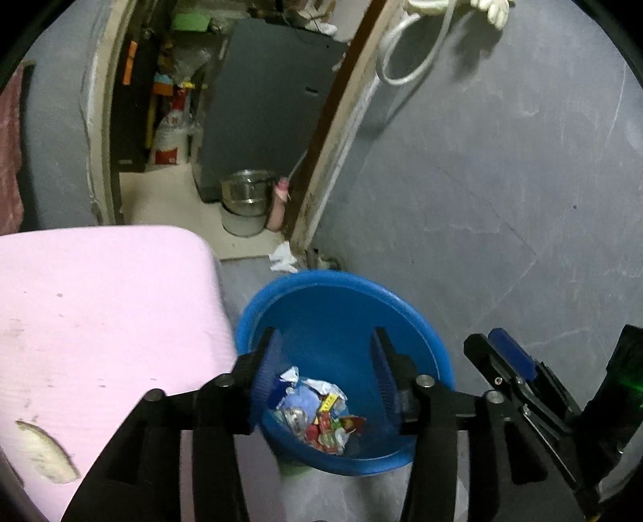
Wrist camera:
Operator: Less than 10 inches from the camera: is that where the blue bin located at column 345, row 304 is?
Robot: No
Operator: Depth-wise, point column 134, row 215 or point column 511, row 328: which comes first?
Robot: Point column 511, row 328
Operator: Find the depth of point column 250, row 192.
Robot: 32.8 inches
Operator: Distance from point column 322, row 328 to the blue bin located at column 345, row 304?
Robot: 2.3 inches
Operator: Between point column 511, row 328 and point column 134, row 215, how far is it?
Robot: 52.9 inches
Operator: What's the distance from my viewpoint to point column 322, row 328?
Robot: 15.0 inches
Operator: For this image, is the camera closer to point column 487, row 281 or not, when compared with point column 158, row 141?
Robot: Yes
Operator: Roughly how far is point column 487, row 281 from point column 158, row 141 in the actual scene?
Robot: 64.2 inches
